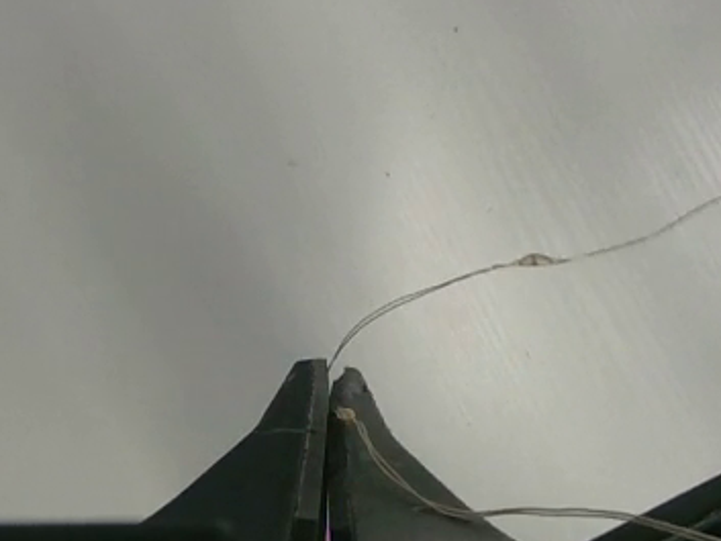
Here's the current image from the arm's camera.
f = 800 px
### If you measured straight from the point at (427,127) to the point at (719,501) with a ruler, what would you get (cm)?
around 21.7 centimeters

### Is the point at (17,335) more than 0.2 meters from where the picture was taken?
yes

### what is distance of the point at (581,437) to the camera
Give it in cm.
around 36.4 centimeters

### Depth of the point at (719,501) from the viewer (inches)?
around 14.6 inches

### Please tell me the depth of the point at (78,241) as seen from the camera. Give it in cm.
around 34.5 centimeters

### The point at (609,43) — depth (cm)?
around 33.7 centimeters

